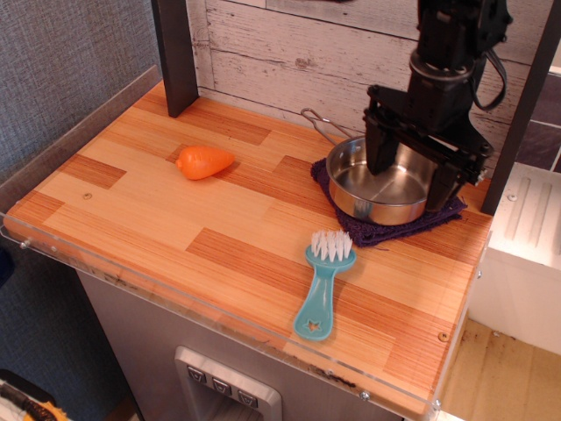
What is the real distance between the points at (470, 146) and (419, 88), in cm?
5.1
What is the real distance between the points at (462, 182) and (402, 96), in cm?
7.7
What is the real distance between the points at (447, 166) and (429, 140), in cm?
2.9
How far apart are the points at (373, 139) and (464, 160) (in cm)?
7.2
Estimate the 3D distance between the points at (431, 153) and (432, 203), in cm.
3.7
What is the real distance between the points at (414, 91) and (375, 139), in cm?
5.6
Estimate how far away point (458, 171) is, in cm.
35.9
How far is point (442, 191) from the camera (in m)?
0.38
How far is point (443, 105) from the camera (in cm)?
34.6
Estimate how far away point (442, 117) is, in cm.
35.5
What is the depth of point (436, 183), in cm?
37.8
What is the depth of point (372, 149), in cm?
41.2
